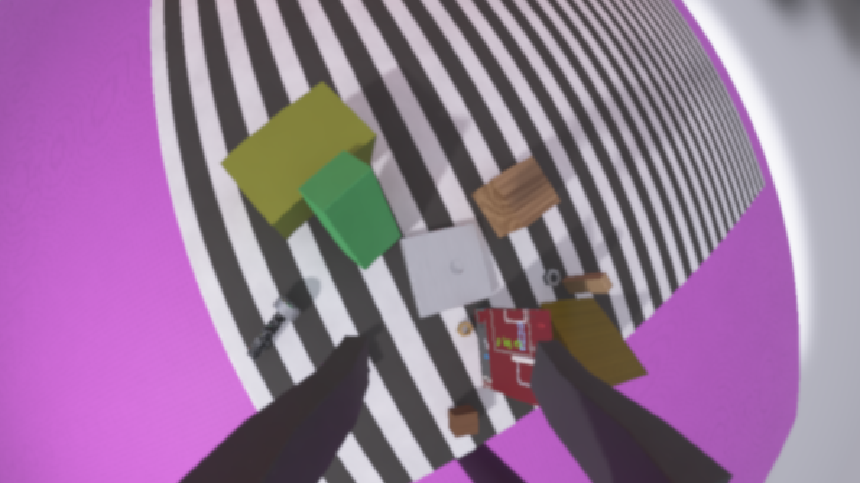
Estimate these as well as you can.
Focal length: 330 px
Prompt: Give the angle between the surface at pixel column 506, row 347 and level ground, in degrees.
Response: 80

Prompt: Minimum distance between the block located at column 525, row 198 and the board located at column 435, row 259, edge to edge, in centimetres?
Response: 1.8

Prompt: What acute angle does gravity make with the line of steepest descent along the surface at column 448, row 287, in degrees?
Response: 90

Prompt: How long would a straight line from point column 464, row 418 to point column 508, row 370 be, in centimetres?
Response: 6.0

